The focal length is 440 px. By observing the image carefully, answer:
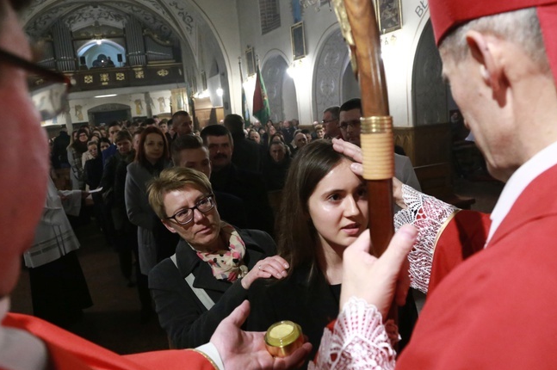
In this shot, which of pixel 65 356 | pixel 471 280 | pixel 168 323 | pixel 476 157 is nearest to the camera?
pixel 65 356

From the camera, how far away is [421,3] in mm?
6954

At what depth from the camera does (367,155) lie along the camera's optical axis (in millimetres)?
855

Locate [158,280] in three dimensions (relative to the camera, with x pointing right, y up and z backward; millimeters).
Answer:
(-523, -419, -1927)

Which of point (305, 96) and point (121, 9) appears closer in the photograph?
point (305, 96)

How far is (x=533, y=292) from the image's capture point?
62 cm

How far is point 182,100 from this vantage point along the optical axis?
25388 millimetres

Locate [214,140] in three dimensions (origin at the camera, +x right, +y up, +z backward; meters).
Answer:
(-0.49, 0.34, -3.40)

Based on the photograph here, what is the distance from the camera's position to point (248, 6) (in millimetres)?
13685

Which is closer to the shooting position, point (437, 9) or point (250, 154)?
point (437, 9)

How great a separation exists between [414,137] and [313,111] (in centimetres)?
366

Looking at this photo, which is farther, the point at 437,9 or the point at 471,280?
the point at 437,9

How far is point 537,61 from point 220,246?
159 cm

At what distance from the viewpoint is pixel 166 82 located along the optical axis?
26095 mm

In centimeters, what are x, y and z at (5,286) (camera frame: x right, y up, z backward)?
(-27, -10, -44)

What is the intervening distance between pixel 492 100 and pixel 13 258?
2.47ft

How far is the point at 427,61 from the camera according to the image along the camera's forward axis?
25.4ft

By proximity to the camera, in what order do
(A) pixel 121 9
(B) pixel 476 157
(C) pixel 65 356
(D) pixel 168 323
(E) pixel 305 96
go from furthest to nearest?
(A) pixel 121 9 → (E) pixel 305 96 → (B) pixel 476 157 → (D) pixel 168 323 → (C) pixel 65 356

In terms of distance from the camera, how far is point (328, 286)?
163 centimetres

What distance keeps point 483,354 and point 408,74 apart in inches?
296

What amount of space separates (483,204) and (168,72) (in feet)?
74.5

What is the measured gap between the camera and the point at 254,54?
13.6 m

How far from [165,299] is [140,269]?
1.68m
